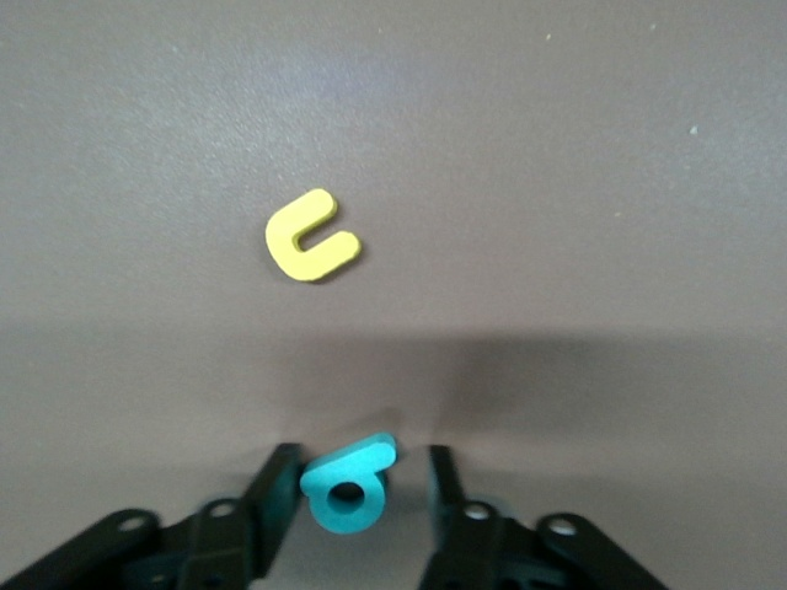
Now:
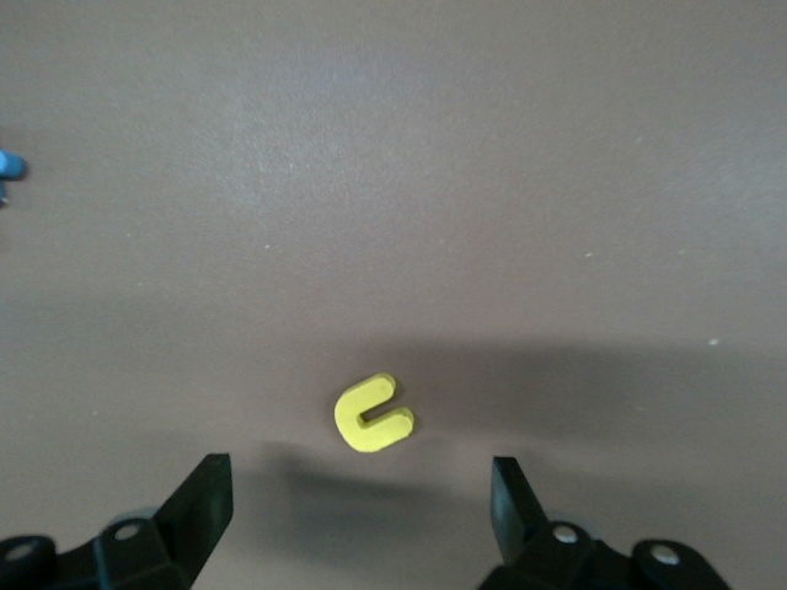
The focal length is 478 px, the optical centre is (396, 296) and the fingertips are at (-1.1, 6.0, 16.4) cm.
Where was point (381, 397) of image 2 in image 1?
[321, 212]
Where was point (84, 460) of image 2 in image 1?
out of view
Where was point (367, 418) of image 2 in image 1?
[304, 244]
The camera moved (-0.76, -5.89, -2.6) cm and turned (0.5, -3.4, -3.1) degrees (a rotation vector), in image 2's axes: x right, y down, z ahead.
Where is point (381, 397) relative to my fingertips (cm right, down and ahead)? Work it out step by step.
Same point in image 1: (321, 212)
Lens distortion: small
With the camera's turn undone = (321, 212) rotated by (-0.5, 3.4, 3.1) degrees = (354, 214)
Shift in y = 214 - 397 = -183 px
Pixels from centre = 214 - 296 = -82 px
Depth = (focal length * move down - pixels from centre * move ahead) / shift = (478 * (-5.89) - (-82) * (-2.6)) / (-183) = (-2815.42 - 213.2) / (-183) = -3028.62 / (-183) = 16.5 cm
Right of the camera = (x - centre x) * depth / focal length = (381 - 396) * 16.5 / 478 = -0.5 cm
Down from the camera = (y - centre y) * depth / focal length = (397 - 296) * 16.5 / 478 = 3.5 cm
From the fingertips = (right, down, depth) - fingertips = (-0.5, 3.5, 16.5) - (-1.1, 6.0, 16.4) = (0.6, -2.5, 0.1) cm
Between the fingers? no
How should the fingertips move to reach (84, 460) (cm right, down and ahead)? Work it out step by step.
Same point in image 1: out of view, so can't triangulate
Depth by eye: about 18.1 cm
Right of the camera: about -12.0 cm
Down from the camera: about 6.3 cm
From the fingertips = (right, down, depth) - fingertips = (-12.0, 6.3, 18.1) - (-1.1, 6.0, 16.4) = (-10.9, 0.3, 1.7) cm
Between the fingers? no
